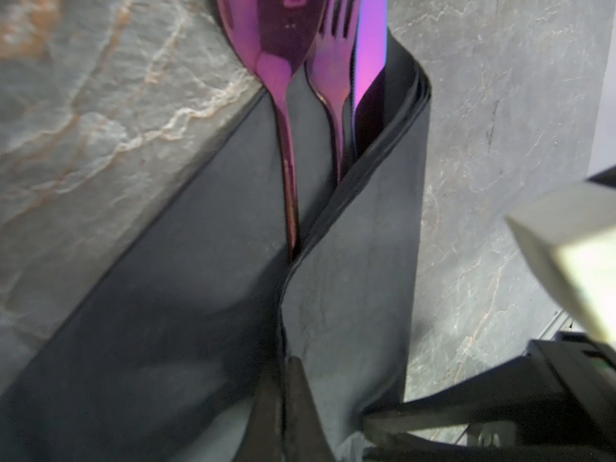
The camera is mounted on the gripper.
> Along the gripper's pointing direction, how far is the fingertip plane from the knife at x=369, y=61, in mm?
60mm
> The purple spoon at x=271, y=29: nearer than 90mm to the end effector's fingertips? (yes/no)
no
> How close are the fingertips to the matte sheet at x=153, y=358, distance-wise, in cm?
4.2cm
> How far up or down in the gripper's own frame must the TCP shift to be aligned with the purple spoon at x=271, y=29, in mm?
103mm up
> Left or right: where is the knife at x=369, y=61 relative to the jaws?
right
